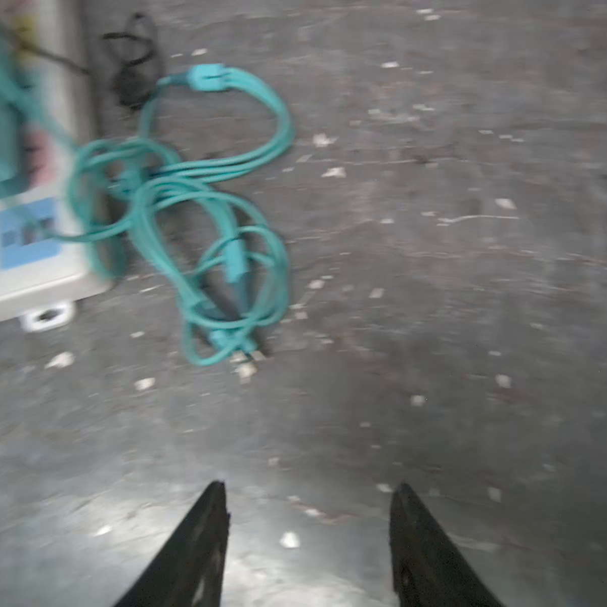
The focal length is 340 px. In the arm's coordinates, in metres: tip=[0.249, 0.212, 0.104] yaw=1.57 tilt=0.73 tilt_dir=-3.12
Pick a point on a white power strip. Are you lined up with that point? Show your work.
White power strip: at (5, 274)
Where the gripper would land if lowered vertically: (309, 449)
Gap right in the image ≈ -0.158 m
Gap up in the image ≈ 0.085 m
Image right, in the arm's axes = (cos(yaw), sin(yaw)) = (cos(1.57), sin(1.57)) = (0.001, 1.000)
Image up, in the arm's axes = (-sin(yaw), cos(yaw)) = (-1.000, 0.001)
Move = gap right × image right + gap up × image up = -0.158 × (0.001, 1.000) + 0.085 × (-1.000, 0.001) = (-0.085, -0.158) m
Target = tip + move = (0.249, 0.212) + (-0.085, -0.158) = (0.164, 0.054) m
Distance to move = √((-0.085)² + (-0.158)²) = 0.179 m
Lined up (within 0.02 m)? 0.179 ≥ 0.02, so no
